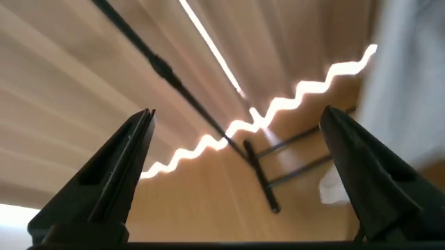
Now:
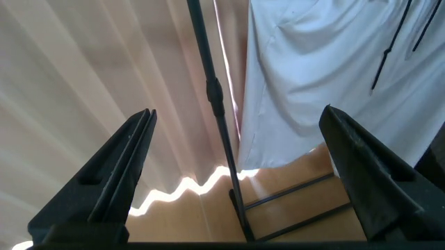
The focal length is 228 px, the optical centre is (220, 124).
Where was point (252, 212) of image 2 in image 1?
[265, 159]
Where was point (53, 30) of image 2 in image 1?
[30, 34]
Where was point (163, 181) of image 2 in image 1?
[184, 143]
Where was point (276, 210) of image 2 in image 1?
[288, 156]
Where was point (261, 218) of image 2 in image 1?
[274, 164]
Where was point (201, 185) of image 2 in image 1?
[218, 140]
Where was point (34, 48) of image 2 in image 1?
[25, 54]
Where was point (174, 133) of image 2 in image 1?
[175, 99]
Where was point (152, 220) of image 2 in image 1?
[180, 175]
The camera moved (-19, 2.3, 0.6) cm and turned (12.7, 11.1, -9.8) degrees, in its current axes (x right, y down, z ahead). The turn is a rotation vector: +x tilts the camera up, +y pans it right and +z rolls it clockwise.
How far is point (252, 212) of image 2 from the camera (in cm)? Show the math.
In image 1: (265, 159)
Lens distortion: small
Corrected for the turn = (265, 159) rotated by (-12.7, -11.1, 9.8) degrees = (210, 216)
Parallax in x = 210 - 252 = -42 px
Pixels from centre = 210 - 220 = -10 px
Depth = (focal length * move right - pixels from centre * move ahead) / parallax = (228 * (-19) - (-10) * 0.6) / (-42) = (-4332 - (-6)) / (-42) = -4326 / (-42) = 103.0 cm
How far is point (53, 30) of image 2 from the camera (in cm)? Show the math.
In image 1: (30, 34)
Lens distortion: small
Corrected for the turn = (30, 34) rotated by (-12.7, -11.1, 9.8) degrees = (-21, 40)
Parallax in x = -21 - 53 = -74 px
Pixels from centre = -21 - 220 = -241 px
Depth = (focal length * move right - pixels from centre * move ahead) / parallax = (228 * (-19) - (-241) * 0.6) / (-74) = (-4332 - (-144.6)) / (-74) = -4187.4 / (-74) = 56.6 cm
